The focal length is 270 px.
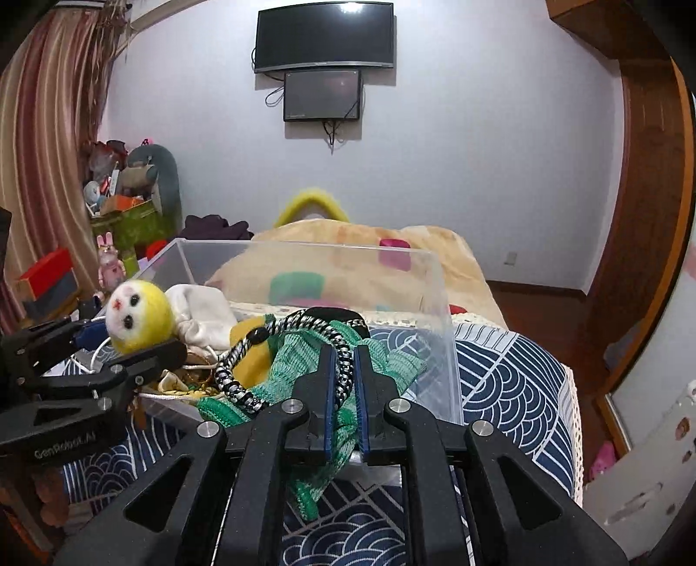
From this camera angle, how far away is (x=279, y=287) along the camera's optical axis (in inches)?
9.59

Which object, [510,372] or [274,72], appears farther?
[274,72]

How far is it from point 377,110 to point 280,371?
56.38 inches

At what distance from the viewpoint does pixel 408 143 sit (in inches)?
48.57

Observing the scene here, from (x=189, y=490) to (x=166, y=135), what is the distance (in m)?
1.921

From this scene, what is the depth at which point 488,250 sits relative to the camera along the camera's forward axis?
149.7 centimetres

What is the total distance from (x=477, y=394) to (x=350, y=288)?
135 mm

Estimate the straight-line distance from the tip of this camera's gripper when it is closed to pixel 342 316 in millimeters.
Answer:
66

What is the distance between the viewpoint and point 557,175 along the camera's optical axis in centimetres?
115.2

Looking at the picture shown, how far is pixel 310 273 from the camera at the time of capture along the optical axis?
9.09 inches

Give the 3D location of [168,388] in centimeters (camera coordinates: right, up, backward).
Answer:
(-8.8, -5.1, -11.1)

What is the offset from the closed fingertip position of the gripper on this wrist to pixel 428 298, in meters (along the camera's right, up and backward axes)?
(0.067, 0.030, -0.072)

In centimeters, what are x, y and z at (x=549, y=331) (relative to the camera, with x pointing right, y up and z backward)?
(130.9, -26.6, -129.9)

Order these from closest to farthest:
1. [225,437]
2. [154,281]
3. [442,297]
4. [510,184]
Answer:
1. [225,437]
2. [442,297]
3. [154,281]
4. [510,184]

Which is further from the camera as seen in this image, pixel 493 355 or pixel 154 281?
pixel 154 281

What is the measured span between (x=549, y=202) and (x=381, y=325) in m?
1.740

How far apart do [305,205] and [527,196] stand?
1.340 metres

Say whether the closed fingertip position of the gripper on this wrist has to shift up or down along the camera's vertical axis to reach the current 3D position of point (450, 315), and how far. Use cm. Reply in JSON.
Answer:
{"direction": "up", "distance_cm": 2.2}

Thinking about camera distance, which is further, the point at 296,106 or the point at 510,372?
the point at 296,106

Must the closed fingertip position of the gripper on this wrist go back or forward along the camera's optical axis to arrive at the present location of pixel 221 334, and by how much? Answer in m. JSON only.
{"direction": "forward", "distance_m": 0.039}

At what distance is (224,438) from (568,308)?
2.234 m

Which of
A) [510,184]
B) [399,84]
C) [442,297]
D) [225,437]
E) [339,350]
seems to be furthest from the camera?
[510,184]

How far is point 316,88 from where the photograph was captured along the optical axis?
1063mm

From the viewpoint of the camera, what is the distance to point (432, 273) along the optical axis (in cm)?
19.0

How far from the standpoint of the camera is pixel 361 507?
0.121 meters

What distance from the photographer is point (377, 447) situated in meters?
0.063

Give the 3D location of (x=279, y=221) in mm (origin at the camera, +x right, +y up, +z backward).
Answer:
(-353, 395, -1518)
